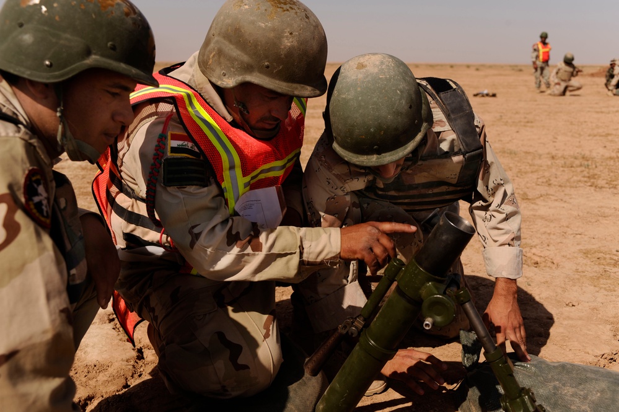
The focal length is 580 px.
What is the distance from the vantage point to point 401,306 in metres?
2.28

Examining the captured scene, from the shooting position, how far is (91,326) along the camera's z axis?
3848mm

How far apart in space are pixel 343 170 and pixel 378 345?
111 centimetres

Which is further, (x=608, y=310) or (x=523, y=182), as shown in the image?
(x=523, y=182)

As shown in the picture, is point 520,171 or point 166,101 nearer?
point 166,101

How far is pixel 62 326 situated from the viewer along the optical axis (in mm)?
1773

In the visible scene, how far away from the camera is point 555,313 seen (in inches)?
153

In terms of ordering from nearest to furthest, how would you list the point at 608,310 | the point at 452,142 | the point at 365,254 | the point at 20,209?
the point at 20,209 < the point at 365,254 < the point at 452,142 < the point at 608,310

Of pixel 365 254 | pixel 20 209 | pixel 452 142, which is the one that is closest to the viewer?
pixel 20 209

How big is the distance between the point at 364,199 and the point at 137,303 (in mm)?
1471

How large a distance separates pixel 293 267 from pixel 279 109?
0.80 metres

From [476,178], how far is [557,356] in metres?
1.16

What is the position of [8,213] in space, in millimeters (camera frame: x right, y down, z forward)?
(-861, 21, 1673)

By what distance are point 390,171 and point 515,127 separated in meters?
8.95

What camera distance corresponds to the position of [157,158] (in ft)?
8.48

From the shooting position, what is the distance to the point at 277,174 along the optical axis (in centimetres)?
318

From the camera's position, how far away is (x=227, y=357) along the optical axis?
9.32 feet

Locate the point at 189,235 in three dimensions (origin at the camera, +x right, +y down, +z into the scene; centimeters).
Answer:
(-53, 13, 258)

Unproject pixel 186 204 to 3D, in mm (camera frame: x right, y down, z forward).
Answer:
(-539, -5, 2564)

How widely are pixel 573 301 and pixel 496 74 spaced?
32.1m

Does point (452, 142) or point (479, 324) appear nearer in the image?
point (479, 324)

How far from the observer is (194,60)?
319cm

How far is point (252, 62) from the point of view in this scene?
279 cm
